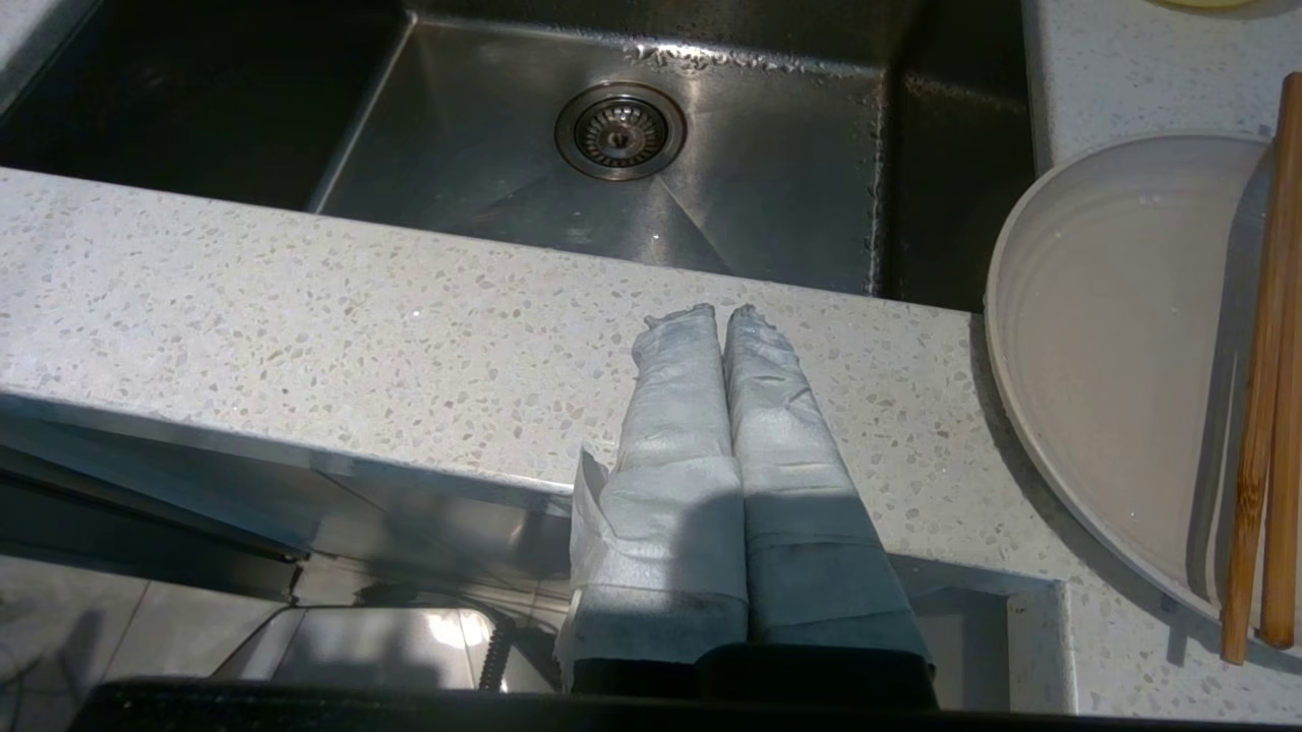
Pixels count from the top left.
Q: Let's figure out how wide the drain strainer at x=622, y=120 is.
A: Around 4.6 inches.
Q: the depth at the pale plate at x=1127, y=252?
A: Around 10.2 inches.
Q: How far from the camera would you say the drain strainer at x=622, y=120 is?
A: Around 23.9 inches.
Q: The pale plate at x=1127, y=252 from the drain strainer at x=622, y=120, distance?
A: Around 17.6 inches.
